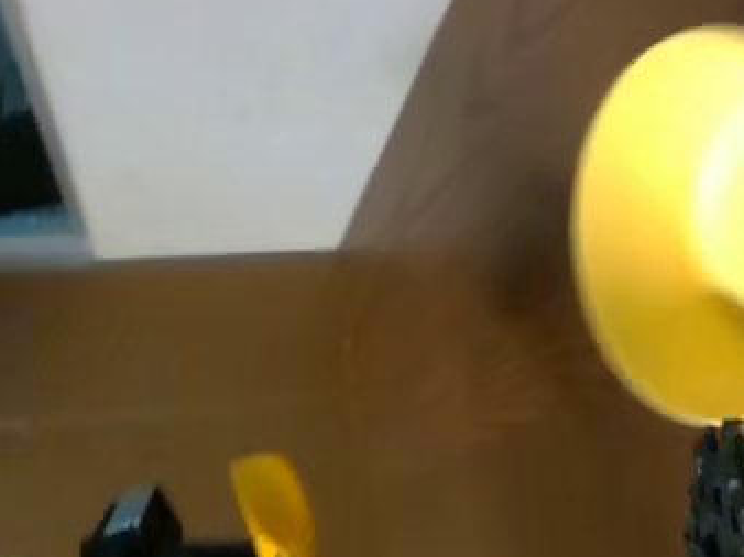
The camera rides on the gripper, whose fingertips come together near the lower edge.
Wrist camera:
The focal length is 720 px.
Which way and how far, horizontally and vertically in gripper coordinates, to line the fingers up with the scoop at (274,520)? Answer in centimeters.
Shift 1.6cm left and 16.3cm down.
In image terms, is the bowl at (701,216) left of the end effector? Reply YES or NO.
NO
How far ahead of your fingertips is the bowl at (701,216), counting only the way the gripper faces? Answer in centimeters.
Around 17.9cm to go.
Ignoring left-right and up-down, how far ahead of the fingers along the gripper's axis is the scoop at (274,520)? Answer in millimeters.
Close to 177mm.
